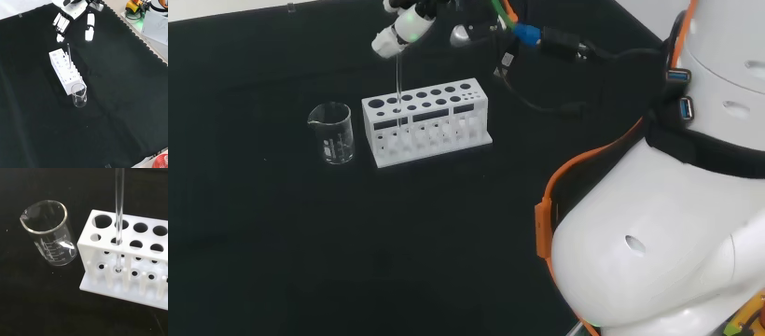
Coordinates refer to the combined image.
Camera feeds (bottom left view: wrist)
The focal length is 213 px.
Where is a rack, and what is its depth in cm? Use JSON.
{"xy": [154, 270], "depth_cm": 36.4}
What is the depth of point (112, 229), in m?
0.310
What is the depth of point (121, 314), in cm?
32.7
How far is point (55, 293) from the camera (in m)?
0.353
